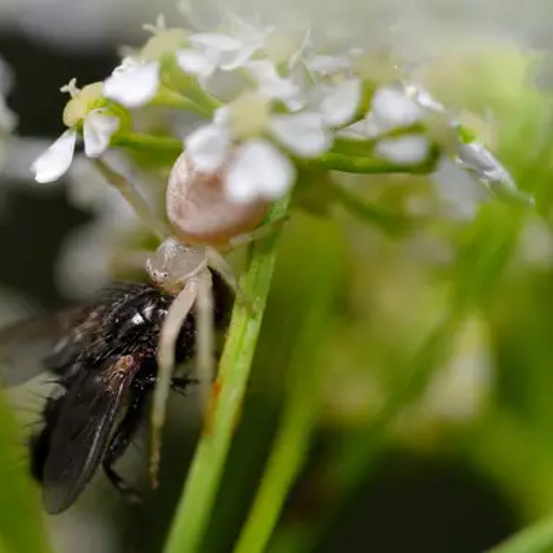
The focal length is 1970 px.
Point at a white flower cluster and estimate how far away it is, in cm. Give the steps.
Position in the image: (272, 111)
Opposite edges: (64, 89), (493, 155)
Size in the image = sqrt((493 - 64)**2 + (155 - 89)**2) = 434 px
Physical size ~ 1.2 cm
Depth = focal length * physical size / size in the image = 1970 * 1.2 / 434 = 5.4 cm
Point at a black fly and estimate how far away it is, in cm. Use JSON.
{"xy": [92, 382], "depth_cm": 6.2}
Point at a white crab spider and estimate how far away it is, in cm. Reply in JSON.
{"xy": [190, 266], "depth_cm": 6.0}
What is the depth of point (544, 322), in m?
0.072
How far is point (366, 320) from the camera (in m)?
0.075
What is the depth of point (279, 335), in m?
0.073
